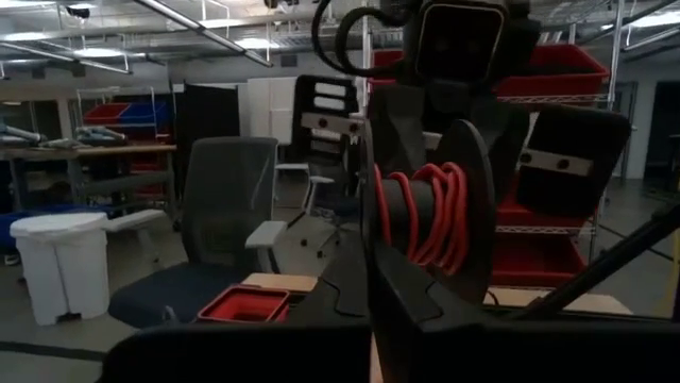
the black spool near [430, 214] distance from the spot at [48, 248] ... 2.5 m
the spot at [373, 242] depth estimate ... 0.1 m
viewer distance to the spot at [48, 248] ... 1.9 m
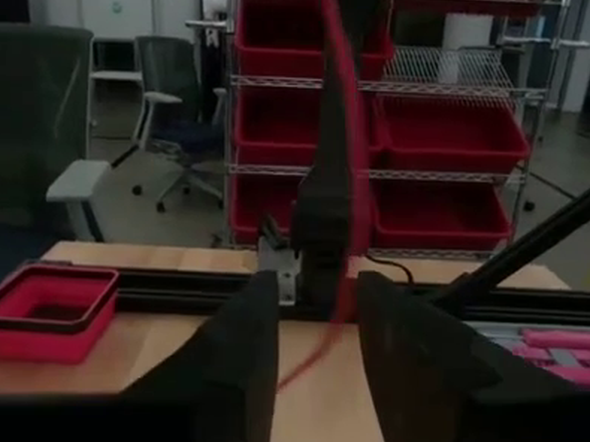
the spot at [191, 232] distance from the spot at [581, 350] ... 2.3 m
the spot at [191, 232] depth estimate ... 2.7 m
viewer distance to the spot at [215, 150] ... 3.0 m
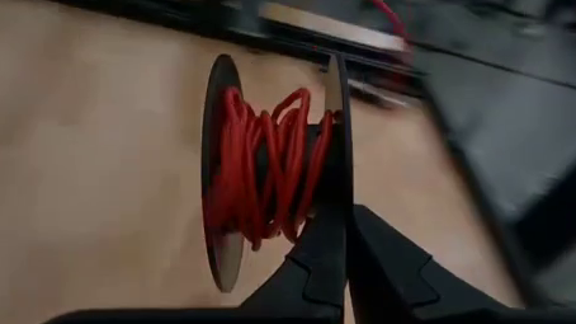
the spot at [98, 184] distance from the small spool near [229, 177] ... 0.3 m
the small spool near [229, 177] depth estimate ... 0.1 m
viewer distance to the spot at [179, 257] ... 0.4 m
